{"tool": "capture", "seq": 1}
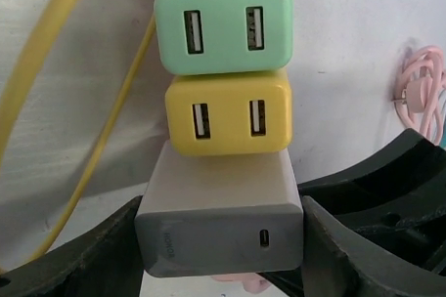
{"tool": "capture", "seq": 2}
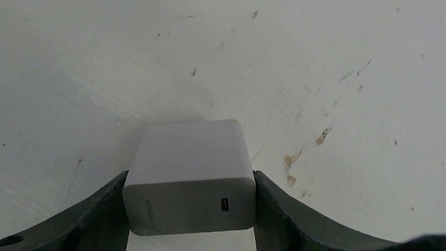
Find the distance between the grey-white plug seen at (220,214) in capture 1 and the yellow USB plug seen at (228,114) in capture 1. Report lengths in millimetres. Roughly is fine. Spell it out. Thirty-one millimetres
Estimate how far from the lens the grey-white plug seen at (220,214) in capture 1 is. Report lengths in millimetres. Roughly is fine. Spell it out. One hundred eighteen millimetres
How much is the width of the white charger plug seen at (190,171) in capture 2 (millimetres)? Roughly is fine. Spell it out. Fifty-one millimetres
